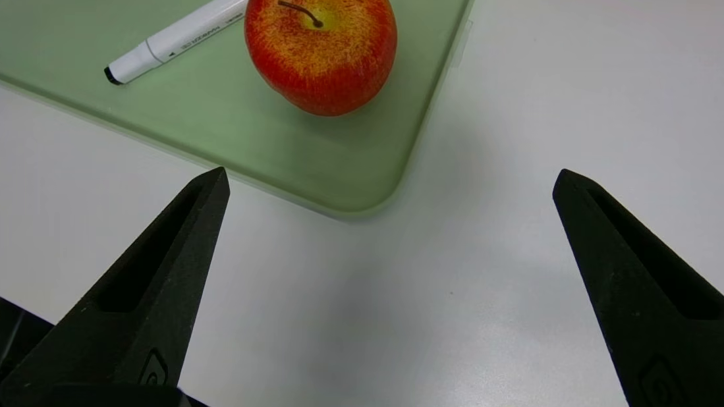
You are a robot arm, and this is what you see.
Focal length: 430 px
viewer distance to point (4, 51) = 31.1cm.
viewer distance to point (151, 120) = 28.7cm.
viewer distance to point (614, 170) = 24.2cm.
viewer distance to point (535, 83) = 25.3cm.
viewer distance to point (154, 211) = 28.4cm.
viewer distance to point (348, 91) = 21.3cm.
